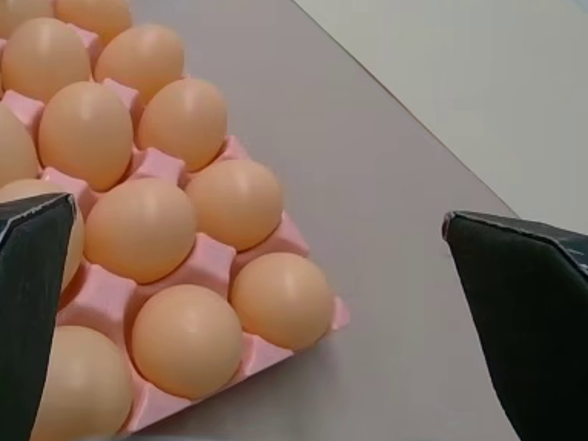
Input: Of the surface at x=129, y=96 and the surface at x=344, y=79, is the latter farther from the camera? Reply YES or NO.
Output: YES.
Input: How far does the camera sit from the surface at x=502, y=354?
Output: 9.1 centimetres.
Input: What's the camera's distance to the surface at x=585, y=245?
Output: 7.8 centimetres.
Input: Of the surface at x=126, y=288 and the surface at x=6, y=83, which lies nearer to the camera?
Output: The surface at x=126, y=288.
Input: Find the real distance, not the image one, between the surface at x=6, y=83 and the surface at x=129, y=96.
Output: 5.5 centimetres.
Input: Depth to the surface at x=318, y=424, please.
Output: 24.2 centimetres.
